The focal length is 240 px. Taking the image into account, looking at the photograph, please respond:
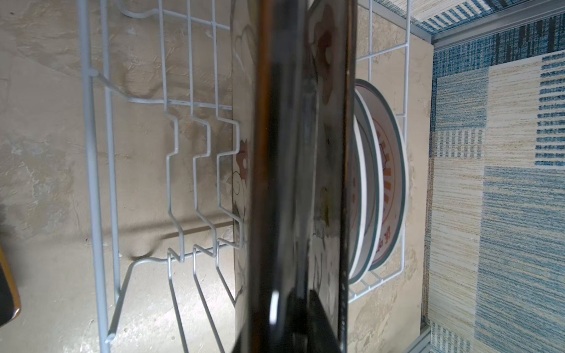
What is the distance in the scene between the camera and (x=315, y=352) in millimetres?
69

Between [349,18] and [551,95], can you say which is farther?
[551,95]

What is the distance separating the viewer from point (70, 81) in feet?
0.69

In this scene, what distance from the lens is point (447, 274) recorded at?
625 millimetres

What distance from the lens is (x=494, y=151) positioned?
1.721 ft

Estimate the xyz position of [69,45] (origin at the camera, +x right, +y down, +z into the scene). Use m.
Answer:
(-0.183, -0.106, 0.208)

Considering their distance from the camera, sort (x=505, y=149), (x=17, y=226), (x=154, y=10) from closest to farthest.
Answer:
1. (x=17, y=226)
2. (x=154, y=10)
3. (x=505, y=149)

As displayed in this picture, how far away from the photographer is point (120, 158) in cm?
23.5

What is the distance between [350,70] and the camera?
10.0 cm

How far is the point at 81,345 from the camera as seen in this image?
0.759 ft

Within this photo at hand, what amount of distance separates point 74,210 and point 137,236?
0.184 feet

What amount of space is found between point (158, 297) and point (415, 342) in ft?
2.19

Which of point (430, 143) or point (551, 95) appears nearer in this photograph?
point (551, 95)

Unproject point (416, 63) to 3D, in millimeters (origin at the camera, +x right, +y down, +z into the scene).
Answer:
(303, -240, 520)

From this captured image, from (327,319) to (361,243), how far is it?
0.311ft

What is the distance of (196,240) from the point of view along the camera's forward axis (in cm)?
28.1

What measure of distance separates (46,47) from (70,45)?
0.053 feet

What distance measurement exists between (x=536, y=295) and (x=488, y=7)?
57.5 centimetres

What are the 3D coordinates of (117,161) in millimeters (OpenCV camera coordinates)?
(-158, -14, 233)

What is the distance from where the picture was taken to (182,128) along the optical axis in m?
0.26

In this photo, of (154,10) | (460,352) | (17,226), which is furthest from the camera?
(460,352)

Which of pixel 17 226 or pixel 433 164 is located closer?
pixel 17 226

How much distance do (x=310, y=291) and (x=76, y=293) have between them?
9.69 inches
